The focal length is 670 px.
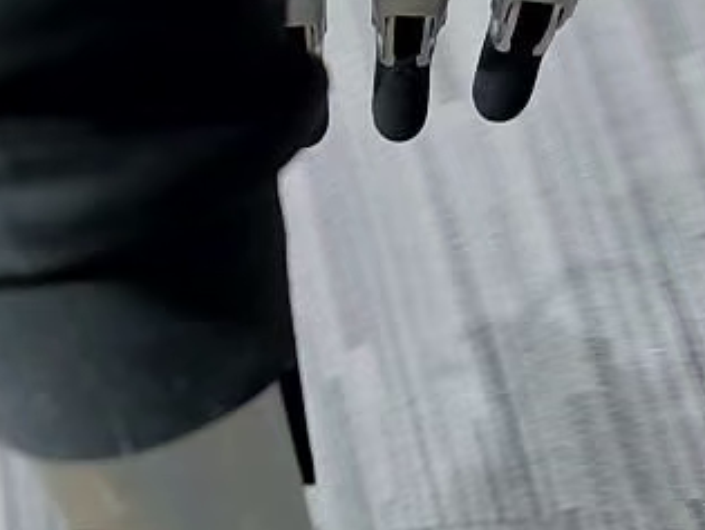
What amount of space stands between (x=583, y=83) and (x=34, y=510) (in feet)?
3.294

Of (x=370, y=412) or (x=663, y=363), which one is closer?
(x=663, y=363)

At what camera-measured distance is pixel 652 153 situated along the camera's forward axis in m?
0.572

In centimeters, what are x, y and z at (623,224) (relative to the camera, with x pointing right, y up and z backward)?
(23.7, 3.5, -58.1)

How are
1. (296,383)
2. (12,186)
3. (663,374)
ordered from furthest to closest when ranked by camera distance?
(663,374) > (296,383) > (12,186)

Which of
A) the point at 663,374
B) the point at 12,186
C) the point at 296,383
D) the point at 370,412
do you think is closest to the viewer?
the point at 12,186

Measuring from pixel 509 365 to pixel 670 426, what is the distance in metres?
0.144

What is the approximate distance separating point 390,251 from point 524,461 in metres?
0.246

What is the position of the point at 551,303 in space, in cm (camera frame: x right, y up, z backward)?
(18.2, -3.5, -61.1)

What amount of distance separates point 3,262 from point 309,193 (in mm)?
726

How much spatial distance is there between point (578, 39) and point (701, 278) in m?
0.245

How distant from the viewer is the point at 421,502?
0.677m

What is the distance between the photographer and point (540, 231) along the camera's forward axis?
0.620 metres

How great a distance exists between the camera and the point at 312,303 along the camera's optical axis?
0.770 meters

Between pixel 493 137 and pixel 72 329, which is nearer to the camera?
pixel 72 329

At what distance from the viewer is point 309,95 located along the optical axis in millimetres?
70

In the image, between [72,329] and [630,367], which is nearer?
[72,329]

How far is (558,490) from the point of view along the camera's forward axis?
0.600 m

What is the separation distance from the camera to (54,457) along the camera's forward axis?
0.068m

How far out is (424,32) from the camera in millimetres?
152

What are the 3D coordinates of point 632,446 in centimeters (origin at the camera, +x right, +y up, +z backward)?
(23.7, -15.4, -56.9)

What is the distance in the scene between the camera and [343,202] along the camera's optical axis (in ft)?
2.467

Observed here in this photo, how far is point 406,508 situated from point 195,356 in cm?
66.5
